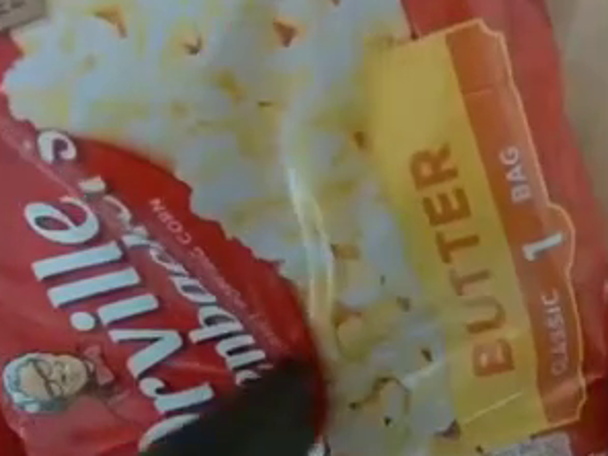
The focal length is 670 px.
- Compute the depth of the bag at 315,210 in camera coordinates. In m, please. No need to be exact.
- About 0.09 metres from the camera.
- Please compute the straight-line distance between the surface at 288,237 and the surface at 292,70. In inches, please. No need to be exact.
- It comes to 1 inch.
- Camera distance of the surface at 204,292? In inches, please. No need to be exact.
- 4 inches or so.
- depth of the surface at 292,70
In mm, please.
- Estimated at 91 millimetres.
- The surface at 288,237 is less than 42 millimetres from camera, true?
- No.
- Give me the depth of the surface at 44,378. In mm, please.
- Close to 105 millimetres.
